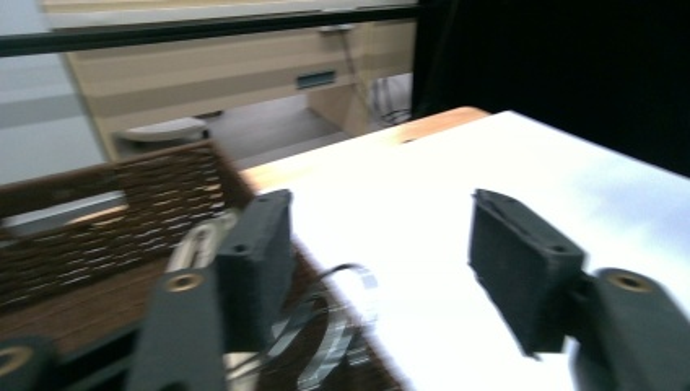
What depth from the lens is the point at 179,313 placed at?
0.059m

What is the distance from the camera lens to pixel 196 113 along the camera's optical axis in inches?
55.31

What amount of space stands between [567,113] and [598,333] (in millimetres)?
1233

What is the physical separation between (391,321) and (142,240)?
0.847ft

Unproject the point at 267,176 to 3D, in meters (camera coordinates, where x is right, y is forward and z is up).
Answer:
(-0.121, 0.552, 0.030)

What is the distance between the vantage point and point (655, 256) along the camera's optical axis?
39.7 centimetres

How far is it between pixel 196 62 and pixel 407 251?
124.5 cm

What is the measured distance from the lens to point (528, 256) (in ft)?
0.246

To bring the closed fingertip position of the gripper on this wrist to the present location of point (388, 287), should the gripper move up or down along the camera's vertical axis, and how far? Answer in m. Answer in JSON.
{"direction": "down", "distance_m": 0.084}

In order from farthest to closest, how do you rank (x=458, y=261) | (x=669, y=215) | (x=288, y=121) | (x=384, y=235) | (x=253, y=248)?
(x=288, y=121), (x=669, y=215), (x=384, y=235), (x=458, y=261), (x=253, y=248)

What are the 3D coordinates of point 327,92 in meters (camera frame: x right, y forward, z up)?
(-0.102, 2.050, 0.601)

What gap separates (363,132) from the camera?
1941mm

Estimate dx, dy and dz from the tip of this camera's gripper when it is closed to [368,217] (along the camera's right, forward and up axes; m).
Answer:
(0.020, 0.332, -0.020)

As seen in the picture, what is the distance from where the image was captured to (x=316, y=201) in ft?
1.546

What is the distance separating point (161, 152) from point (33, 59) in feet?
3.533

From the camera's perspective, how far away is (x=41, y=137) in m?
1.114

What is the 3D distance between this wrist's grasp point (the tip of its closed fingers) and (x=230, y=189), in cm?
25.5

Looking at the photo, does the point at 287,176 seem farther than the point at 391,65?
No

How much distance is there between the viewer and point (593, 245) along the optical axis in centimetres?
41.1

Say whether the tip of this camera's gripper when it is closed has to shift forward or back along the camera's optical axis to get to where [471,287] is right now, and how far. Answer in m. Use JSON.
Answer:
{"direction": "forward", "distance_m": 0.243}

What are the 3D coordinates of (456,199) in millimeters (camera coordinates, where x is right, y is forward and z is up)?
(151, 479, -5)

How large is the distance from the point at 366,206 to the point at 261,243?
1.284 ft

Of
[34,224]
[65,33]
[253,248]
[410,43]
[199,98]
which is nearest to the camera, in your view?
[253,248]

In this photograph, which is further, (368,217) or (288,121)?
(288,121)

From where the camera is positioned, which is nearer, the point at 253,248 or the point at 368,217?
the point at 253,248

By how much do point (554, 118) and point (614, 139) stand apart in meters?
0.208

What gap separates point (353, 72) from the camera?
1734mm
